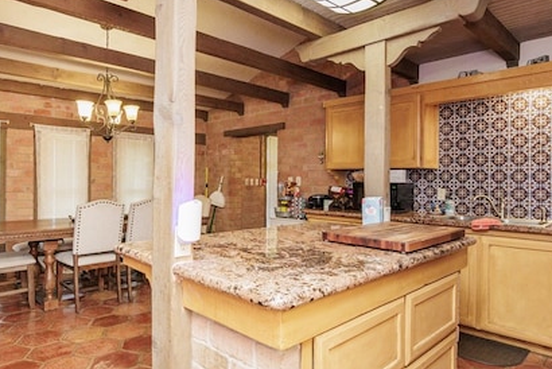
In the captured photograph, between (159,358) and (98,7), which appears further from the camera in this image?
(98,7)

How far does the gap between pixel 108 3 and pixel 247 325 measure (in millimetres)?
2666

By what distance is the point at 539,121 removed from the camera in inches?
131

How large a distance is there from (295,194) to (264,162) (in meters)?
1.10

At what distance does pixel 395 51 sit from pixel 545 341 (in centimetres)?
235

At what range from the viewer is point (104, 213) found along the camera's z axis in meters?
3.68

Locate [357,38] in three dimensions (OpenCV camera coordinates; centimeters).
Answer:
(64, -115, 297)

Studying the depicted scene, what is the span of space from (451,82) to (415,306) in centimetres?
254

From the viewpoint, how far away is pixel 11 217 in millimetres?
4723

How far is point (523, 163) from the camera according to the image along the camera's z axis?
3421 millimetres

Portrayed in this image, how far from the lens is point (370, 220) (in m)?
2.46

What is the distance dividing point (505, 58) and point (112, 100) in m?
3.72

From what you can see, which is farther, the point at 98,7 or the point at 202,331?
the point at 98,7

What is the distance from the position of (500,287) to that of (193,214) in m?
2.61

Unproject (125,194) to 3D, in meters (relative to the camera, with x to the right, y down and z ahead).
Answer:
(-2.33, 0.16, 5.79)

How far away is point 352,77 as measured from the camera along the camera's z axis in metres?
4.75

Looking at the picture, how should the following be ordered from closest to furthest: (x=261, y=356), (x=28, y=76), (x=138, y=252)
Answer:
(x=261, y=356) → (x=138, y=252) → (x=28, y=76)

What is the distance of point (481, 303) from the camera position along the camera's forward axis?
300 centimetres

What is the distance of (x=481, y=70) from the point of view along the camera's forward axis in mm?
3783

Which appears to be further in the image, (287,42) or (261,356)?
(287,42)

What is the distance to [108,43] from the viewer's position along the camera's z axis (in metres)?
3.83

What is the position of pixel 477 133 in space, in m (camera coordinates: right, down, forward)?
(1.94, -0.49, 3.67)

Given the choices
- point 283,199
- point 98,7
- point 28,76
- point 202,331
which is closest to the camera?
point 202,331
